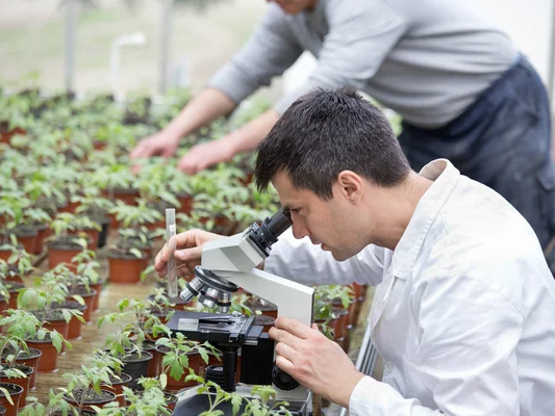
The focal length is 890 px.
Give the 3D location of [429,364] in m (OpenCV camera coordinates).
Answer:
(0.27, 0.28, 1.59)

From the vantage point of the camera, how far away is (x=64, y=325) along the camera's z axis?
2.24m

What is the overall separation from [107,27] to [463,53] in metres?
5.38

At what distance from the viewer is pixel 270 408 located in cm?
174

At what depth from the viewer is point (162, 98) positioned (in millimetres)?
6278

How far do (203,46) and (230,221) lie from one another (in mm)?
5370

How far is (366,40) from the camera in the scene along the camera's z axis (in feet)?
9.77

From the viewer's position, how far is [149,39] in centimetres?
808

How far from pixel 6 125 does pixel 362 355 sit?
9.49 feet

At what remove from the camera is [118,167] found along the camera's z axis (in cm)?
355

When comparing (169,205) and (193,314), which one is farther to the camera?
(169,205)

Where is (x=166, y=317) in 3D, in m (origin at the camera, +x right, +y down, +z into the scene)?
(-0.28, 0.28, 2.23)

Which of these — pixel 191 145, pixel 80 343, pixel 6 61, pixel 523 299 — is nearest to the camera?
pixel 523 299

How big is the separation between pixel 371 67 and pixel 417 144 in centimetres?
61

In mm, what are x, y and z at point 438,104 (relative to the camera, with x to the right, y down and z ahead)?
(596, -382, 3263)

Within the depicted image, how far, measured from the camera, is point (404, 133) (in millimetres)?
3600

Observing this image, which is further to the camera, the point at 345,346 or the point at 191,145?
the point at 191,145

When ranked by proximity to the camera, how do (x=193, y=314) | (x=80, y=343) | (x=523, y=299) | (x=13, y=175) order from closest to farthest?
(x=523, y=299)
(x=193, y=314)
(x=80, y=343)
(x=13, y=175)

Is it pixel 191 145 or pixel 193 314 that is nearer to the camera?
pixel 193 314

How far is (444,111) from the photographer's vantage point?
3.30 m

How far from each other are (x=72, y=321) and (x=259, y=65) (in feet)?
5.42

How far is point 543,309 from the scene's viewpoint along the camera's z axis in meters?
1.66

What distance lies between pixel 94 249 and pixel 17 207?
33 cm
